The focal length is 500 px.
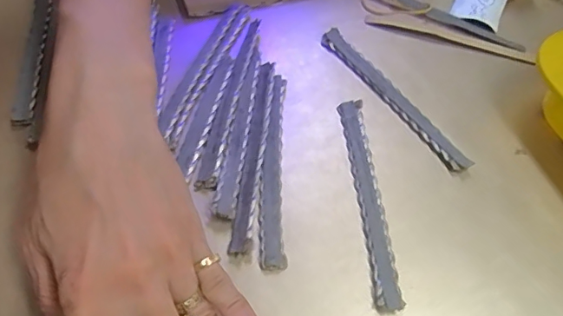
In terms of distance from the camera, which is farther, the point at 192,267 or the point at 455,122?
the point at 455,122

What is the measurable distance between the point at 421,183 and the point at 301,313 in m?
0.11

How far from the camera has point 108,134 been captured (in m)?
0.22

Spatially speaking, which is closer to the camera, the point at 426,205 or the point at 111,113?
the point at 111,113

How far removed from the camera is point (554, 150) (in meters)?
0.32

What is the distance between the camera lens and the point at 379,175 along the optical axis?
0.30 m

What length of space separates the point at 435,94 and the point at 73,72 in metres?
0.23

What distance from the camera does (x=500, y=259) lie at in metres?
0.28

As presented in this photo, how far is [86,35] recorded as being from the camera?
0.752 feet

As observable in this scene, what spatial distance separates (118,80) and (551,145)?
0.27m

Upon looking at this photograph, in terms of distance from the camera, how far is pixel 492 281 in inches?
10.72

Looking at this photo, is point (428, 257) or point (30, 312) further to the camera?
point (428, 257)

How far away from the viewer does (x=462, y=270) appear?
0.905 feet

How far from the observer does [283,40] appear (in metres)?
0.36

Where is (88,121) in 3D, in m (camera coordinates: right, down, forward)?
(-0.083, -0.016, 0.216)

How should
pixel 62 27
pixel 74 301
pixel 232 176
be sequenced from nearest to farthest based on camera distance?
pixel 74 301
pixel 62 27
pixel 232 176

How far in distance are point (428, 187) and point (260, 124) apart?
0.11m

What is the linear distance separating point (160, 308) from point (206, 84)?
16.2 cm

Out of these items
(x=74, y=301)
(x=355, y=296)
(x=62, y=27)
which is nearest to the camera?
(x=74, y=301)

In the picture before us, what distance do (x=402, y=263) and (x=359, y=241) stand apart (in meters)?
0.03

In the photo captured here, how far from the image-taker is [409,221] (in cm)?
29.0

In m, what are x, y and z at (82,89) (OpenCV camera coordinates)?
(-0.087, -0.030, 0.219)

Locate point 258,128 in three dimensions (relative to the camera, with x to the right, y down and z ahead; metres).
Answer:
(-0.015, -0.018, 0.313)
